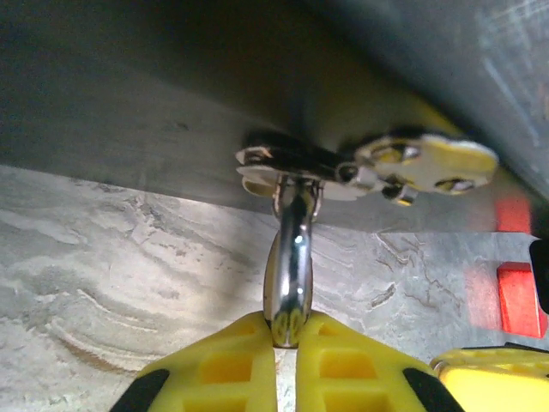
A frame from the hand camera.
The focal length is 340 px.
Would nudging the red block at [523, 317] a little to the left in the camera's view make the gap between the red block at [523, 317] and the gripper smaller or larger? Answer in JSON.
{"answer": "smaller"}

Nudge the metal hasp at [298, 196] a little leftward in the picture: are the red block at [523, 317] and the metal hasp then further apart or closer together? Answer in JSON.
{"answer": "further apart"}

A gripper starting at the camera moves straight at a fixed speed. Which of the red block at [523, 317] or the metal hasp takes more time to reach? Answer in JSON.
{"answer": "the red block"}

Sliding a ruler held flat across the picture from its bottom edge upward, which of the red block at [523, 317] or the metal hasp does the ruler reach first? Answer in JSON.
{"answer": "the red block"}

